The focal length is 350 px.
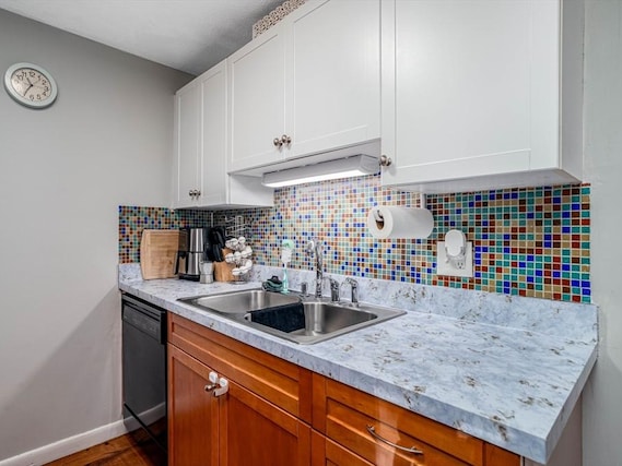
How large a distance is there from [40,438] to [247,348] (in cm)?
161

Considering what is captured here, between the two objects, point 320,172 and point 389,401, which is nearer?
point 389,401

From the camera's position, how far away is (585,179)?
1.06 m

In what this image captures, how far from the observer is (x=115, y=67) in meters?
2.11

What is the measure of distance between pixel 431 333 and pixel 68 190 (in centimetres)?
204

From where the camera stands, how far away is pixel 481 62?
947mm

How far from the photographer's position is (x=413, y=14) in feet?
3.55

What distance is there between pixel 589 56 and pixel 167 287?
6.66ft

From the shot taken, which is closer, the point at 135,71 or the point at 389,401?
the point at 389,401

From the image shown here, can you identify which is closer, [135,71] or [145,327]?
[145,327]

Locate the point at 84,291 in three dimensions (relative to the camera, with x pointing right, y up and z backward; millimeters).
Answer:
(-1342, -350, -1992)

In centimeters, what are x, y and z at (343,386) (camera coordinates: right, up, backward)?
(8, -38, -86)

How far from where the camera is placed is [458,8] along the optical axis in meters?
0.99

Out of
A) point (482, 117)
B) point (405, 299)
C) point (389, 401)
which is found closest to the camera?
point (389, 401)

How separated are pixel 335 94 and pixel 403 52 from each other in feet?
0.96

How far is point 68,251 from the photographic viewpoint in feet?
6.34

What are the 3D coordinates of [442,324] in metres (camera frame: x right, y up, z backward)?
(0.45, -0.32, -1.21)

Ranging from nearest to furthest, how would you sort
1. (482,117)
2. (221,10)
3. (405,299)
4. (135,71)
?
(482,117) → (405,299) → (221,10) → (135,71)

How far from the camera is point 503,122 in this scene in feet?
2.99

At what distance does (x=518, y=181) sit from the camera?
104 centimetres

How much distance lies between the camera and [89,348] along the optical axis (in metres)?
2.01

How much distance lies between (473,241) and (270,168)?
0.97 m

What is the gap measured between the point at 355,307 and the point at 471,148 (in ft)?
2.63
